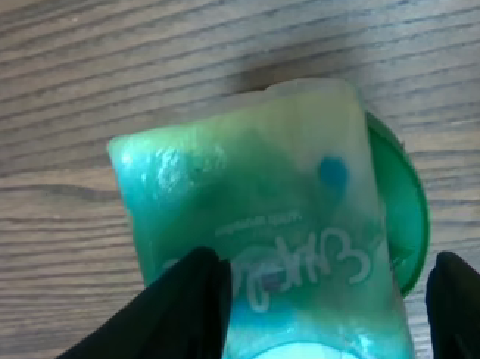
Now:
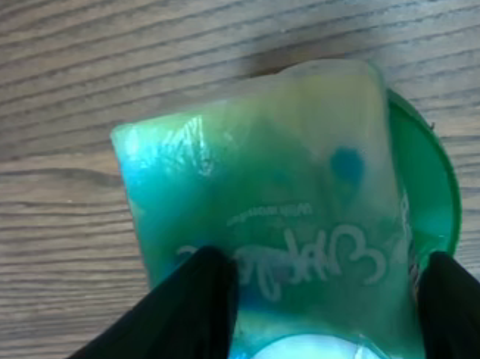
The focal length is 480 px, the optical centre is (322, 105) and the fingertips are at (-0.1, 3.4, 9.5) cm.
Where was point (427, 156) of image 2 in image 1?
[398, 172]
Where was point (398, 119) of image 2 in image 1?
[373, 136]
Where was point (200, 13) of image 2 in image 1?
[186, 34]
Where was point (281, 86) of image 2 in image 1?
[269, 101]
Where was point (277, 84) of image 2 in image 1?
[264, 100]
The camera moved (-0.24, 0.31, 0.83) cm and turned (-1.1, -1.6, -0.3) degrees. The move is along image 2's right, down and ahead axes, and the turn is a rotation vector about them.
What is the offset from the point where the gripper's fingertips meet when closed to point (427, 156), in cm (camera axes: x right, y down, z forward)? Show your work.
Same point in image 1: (398, 172)
Lens distortion: small
Corrected for the turn = (398, 172) rotated by (1.1, 1.6, 0.3) degrees = (411, 163)
Parallax in x = 411 - 427 = -16 px
Pixels from centre = 411 - 322 = 89 px
Depth = (focal length × move right - pixels from centre × move ahead) / parallax = (480 × (-0.24) - 89 × 0.83) / (-16) = (-115.2 - 73.87) / (-16) = -189.07 / (-16) = 11.8 cm
Right of the camera = (x - centre x) × depth / focal length = (427 - 322) × 11.8 / 480 = 2.6 cm
Down from the camera = (y - centre y) × depth / focal length = (156 - 105) × 11.8 / 480 = 1.3 cm
Offset = (right, down, depth) - fingertips = (2.6, 1.3, 11.8) - (-0.1, 3.4, 9.5) = (2.7, -2.1, 2.3) cm
Between the fingers? no
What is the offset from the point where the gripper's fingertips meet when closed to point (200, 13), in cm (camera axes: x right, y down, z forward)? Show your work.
Same point in image 1: (186, 34)
Lens distortion: small
Corrected for the turn = (186, 34) rotated by (1.1, 1.6, 0.3) degrees = (200, 24)
Parallax in y = 24 - 13 = 11 px
Pixels from centre = 24 - 105 = -81 px
Depth = (focal length × move down - pixels from centre × move ahead) / parallax = (480 × 0.31 - (-81) × 0.83) / 11 = (148.8 - (-67.23)) / 11 = 216.03 / 11 = 19.6 cm
Right of the camera = (x - centre x) × depth / focal length = (200 - 322) × 19.6 / 480 = -5.0 cm
Down from the camera = (y - centre y) × depth / focal length = (13 - 105) × 19.6 / 480 = -3.8 cm
Offset = (right, down, depth) - fingertips = (-5.0, -3.8, 19.6) - (-0.1, 3.4, 9.5) = (-4.9, -7.2, 10.1) cm
Between the fingers? no
